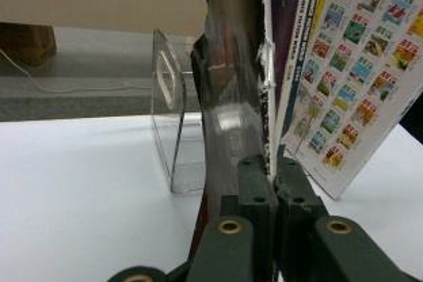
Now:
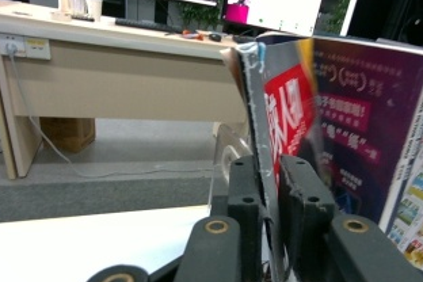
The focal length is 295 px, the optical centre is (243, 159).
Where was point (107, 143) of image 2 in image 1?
[71, 56]
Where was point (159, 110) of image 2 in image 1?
[122, 20]
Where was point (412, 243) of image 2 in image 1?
[332, 149]
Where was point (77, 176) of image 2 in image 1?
[40, 91]
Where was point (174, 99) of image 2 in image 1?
[138, 8]
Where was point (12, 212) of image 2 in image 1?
out of view
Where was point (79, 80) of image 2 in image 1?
out of view
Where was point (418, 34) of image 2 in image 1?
out of view
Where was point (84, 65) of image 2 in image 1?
out of view
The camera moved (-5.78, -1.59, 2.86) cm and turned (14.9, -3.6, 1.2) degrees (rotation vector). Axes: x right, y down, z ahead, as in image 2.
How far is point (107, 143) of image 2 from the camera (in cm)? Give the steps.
Same point in image 1: (71, 56)
Lens distortion: small
Without the rotation = (71, 56) rotated by (-14.9, 3.6, -1.2) degrees = (102, 142)
Shift in x = 102 - 107 = -5 px, too small to triangulate
Depth by eye ~ 190.2 cm
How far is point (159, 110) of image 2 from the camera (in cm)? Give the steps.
Same point in image 1: (122, 20)
Lens distortion: small
Without the rotation = (122, 20) rotated by (-14.9, 3.6, -1.2) degrees = (150, 109)
Shift in x = 150 - 159 = -9 px, too small to triangulate
Depth by eye ~ 152.0 cm
